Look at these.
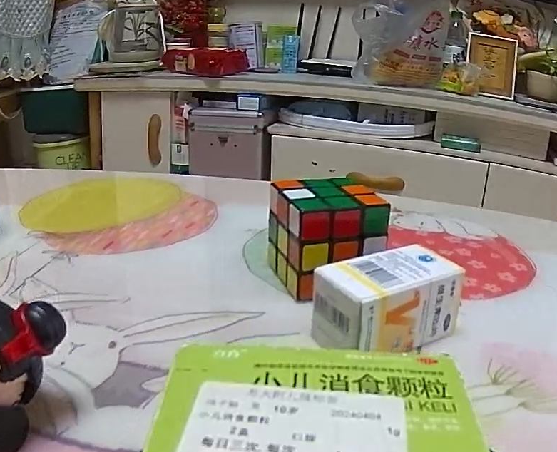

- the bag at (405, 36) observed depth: 1.135 metres.
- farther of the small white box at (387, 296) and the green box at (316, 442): The small white box.
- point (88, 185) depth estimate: 0.449 metres.
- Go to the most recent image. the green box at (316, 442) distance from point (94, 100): 1.451 metres.
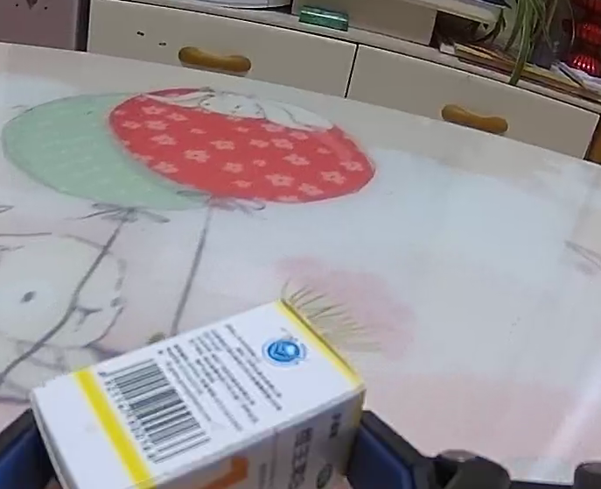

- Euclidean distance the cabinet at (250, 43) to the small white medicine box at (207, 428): 1.122 metres.
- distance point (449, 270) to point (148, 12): 1.027 metres.
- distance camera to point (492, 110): 1.191 metres.
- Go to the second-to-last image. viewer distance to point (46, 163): 1.518 metres.
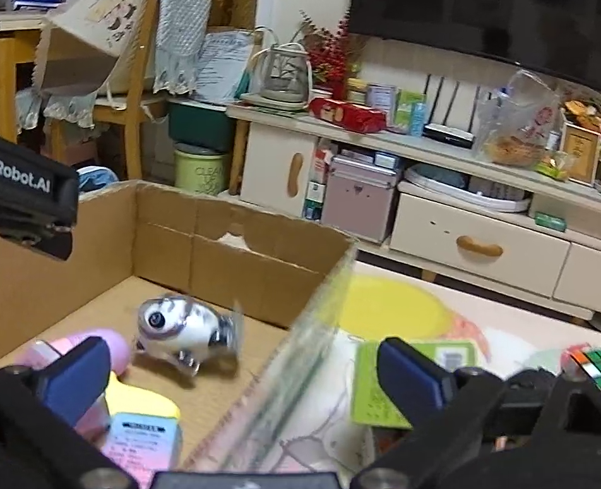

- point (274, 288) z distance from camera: 0.359 metres.
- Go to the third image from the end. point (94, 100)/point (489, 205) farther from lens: Point (94, 100).
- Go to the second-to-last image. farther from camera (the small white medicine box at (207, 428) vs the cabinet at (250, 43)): The cabinet.
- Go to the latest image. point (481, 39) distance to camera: 1.270 metres.
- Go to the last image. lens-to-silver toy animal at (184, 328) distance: 0.289 metres.
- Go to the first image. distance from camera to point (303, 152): 1.235 metres.
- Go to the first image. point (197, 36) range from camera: 1.415 metres.
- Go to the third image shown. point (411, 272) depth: 1.361 metres.
